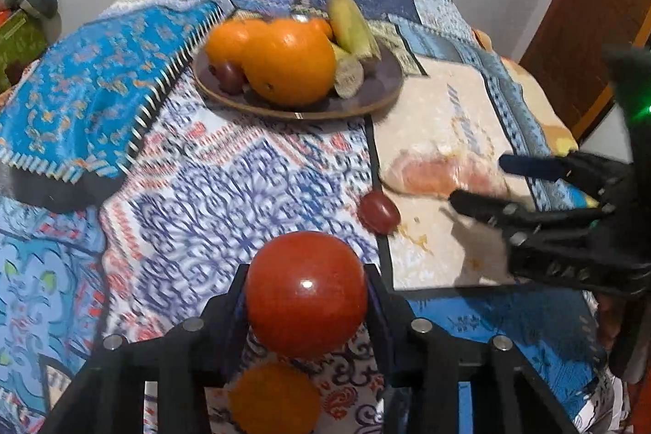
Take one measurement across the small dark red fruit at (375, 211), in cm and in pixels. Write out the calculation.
Actual span ≈ 2.8 cm
Edge pixels: (361, 197), (395, 231)
Span in the image = √((395 - 361)² + (231 - 197)²) = 48 px
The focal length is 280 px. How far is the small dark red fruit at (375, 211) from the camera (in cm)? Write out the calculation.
Depth = focal length · actual span / span in the image = 280 · 2.8 / 48 = 16.3 cm
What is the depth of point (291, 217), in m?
0.161
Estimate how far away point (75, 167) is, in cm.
16.6
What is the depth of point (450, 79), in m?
0.266
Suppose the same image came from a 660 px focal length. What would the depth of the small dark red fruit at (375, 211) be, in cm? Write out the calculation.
Depth = focal length · actual span / span in the image = 660 · 2.8 / 48 = 38.5 cm
